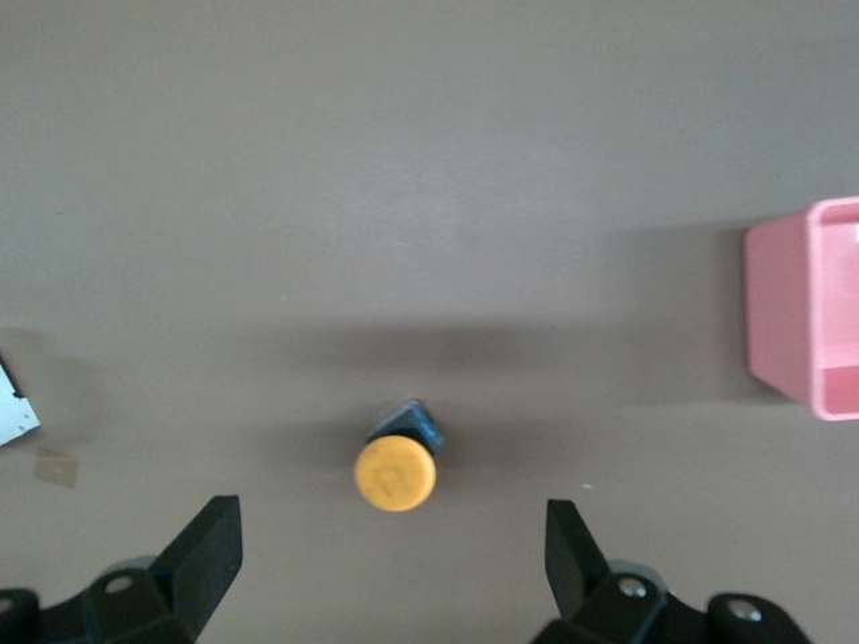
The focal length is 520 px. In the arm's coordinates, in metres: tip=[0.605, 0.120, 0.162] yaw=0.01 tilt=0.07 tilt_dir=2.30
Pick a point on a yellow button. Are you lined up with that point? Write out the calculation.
Yellow button: pixel (395, 470)
Where the gripper would land: (425, 399)
Error right in the picture ≈ -0.011 m
Error up in the picture ≈ -0.017 m
Picture right, in the arm's axes = (cos(yaw), sin(yaw)) = (cos(0.01), sin(0.01)) = (1.000, 0.010)
Picture up, in the arm's axes = (-sin(yaw), cos(yaw)) = (-0.010, 1.000)
Move = error right × picture right + error up × picture up = -0.011 × (1.000, 0.010) + (-0.017) × (-0.010, 1.000) = (-0.011, -0.017) m
Goal = tip + move = (0.605, 0.120) + (-0.011, -0.017) = (0.594, 0.103) m
Distance to move = √((-0.011)² + (-0.017)²) = 0.02025 m
Lined up (within 0.02 m)? 0.02025 ≥ 0.02, so no
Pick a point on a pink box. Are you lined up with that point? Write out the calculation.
Pink box: pixel (803, 254)
Where the gripper would land: (425, 399)
Error right in the picture ≈ 0.195 m
Error up in the picture ≈ 0.086 m
Picture right, in the arm's axes = (cos(yaw), sin(yaw)) = (cos(0.01), sin(0.01)) = (1.000, 0.010)
Picture up, in the arm's axes = (-sin(yaw), cos(yaw)) = (-0.010, 1.000)
Move = error right × picture right + error up × picture up = 0.195 × (1.000, 0.010) + 0.086 × (-0.010, 1.000) = (0.194, 0.088) m
Goal = tip + move = (0.605, 0.120) + (0.194, 0.088) = (0.799, 0.208) m
Distance to move = √(0.194² + 0.088²) = 0.213 m
Lined up (within 0.02 m)? 0.213 ≥ 0.02, so no
